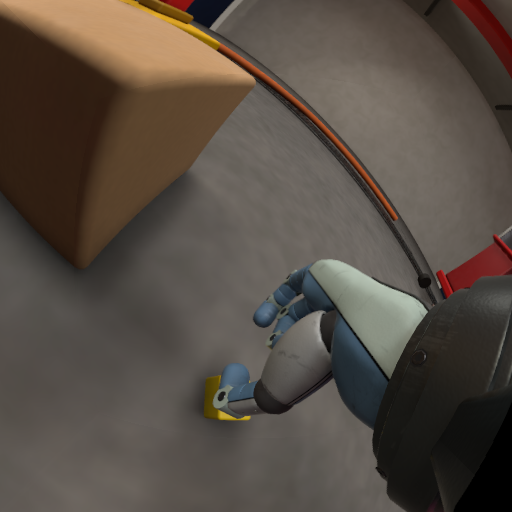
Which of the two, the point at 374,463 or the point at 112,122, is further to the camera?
the point at 374,463

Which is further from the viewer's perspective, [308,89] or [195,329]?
[308,89]

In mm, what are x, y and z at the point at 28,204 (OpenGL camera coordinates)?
(-189, 43, -123)

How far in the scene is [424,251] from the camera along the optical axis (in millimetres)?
6198

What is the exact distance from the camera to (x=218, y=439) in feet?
0.56

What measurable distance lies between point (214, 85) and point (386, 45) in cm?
728.5

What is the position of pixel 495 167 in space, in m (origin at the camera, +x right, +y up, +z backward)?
(7.125, 2.633, -3.869)

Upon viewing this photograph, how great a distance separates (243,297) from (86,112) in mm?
259

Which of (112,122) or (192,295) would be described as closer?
(112,122)

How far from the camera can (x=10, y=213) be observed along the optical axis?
132 millimetres

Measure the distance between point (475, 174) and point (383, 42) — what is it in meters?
4.53

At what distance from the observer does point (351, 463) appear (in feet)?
0.80

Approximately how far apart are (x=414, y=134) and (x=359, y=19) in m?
3.60

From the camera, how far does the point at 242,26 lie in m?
4.45

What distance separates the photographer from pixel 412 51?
3.38 m

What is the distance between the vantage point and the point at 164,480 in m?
0.12

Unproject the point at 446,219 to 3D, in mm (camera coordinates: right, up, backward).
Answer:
(5865, 1124, -5402)

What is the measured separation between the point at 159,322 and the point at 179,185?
0.20 m

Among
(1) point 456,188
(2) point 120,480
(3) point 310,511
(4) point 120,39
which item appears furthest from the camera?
(1) point 456,188

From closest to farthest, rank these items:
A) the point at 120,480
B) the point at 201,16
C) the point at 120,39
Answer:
the point at 120,39
the point at 120,480
the point at 201,16

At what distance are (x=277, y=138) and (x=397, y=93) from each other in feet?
20.75

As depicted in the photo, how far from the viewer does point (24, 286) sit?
125mm

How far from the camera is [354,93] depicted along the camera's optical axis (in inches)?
186.19
